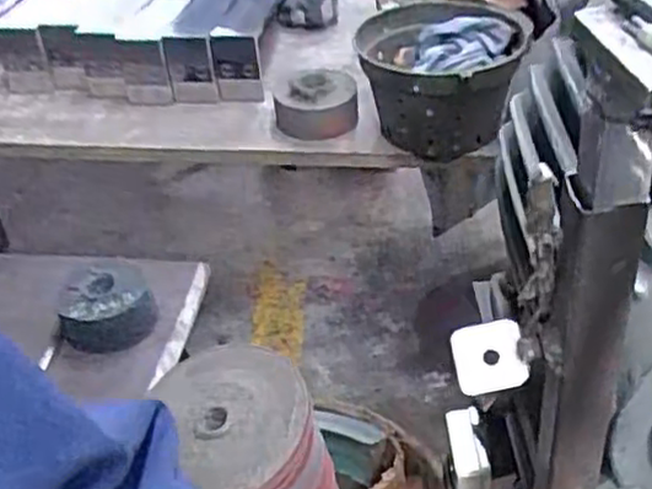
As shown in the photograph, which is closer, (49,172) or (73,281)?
(73,281)

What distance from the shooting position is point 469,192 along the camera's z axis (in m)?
1.61

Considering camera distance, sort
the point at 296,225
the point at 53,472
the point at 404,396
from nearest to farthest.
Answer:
1. the point at 53,472
2. the point at 404,396
3. the point at 296,225

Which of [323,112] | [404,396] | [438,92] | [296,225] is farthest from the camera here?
[296,225]

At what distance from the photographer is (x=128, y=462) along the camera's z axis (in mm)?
292

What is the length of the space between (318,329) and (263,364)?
0.91 metres

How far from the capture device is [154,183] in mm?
1970

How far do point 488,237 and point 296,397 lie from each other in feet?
3.25

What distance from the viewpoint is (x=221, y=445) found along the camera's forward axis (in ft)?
2.31

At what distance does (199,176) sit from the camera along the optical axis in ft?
6.50

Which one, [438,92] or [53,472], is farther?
[438,92]

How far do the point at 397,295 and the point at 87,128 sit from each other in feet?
2.73

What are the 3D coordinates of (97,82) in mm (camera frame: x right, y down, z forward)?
(-280, -197, 1061)

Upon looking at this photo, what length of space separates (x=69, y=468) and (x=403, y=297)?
1.36 m

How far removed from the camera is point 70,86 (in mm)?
1071

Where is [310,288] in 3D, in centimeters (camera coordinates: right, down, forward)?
(-3.3, 9.5, 172.8)

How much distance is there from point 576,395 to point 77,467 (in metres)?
0.20

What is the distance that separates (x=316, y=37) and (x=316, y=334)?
2.297 ft

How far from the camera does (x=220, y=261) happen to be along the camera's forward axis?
1.98 metres

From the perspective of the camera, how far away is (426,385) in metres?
1.47

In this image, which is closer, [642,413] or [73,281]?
[642,413]

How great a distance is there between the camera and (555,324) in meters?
0.30

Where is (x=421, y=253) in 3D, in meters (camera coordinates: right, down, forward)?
(0.206, 0.020, 1.700)
